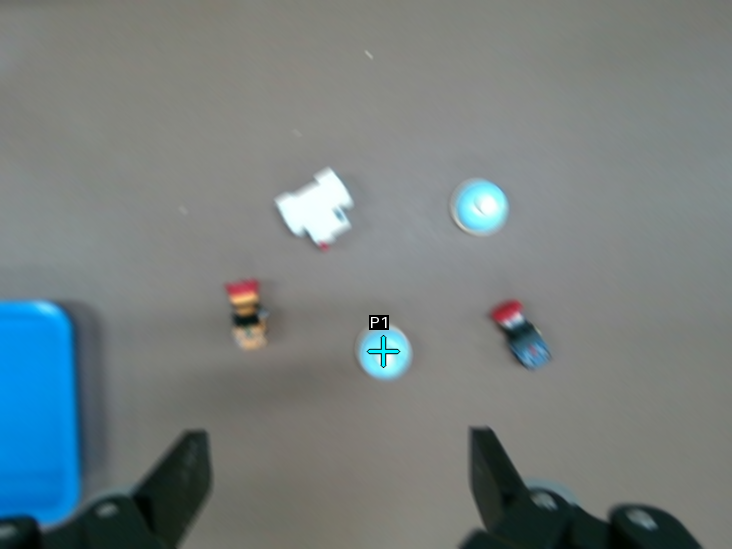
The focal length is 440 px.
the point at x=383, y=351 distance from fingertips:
35.8 cm
